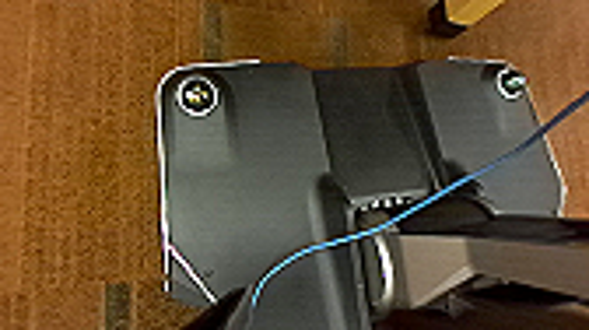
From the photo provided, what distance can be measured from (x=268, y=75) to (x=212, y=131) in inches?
4.81

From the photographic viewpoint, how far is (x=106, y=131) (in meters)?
0.674

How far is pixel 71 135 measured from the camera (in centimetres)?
65.9

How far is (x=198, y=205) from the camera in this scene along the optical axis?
0.406 m

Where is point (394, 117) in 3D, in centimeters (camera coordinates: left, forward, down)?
(-16.9, 53.6, -8.0)

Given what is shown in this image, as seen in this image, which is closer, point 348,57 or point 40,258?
point 40,258

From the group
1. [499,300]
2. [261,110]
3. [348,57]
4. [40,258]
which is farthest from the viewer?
[348,57]

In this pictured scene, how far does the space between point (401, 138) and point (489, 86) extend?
19.5 centimetres

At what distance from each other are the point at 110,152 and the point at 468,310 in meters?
0.684

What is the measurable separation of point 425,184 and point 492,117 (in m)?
0.179

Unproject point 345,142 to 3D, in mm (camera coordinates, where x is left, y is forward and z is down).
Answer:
(-81, 504, -36)

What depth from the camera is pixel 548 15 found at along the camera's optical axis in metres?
1.036

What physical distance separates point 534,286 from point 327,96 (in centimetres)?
38.6

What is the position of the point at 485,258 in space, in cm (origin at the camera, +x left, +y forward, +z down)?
(-15.2, 25.2, 7.4)

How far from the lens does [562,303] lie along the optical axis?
23.7cm

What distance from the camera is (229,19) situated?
30.50 inches

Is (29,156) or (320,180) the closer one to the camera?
(320,180)

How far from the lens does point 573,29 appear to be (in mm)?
1051

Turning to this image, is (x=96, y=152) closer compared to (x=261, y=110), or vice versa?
(x=261, y=110)

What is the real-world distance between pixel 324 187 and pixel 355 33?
1.915ft

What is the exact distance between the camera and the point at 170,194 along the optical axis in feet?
1.320

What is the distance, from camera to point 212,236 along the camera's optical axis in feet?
1.312

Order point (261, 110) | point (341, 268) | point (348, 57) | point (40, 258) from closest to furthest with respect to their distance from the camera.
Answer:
point (341, 268), point (261, 110), point (40, 258), point (348, 57)
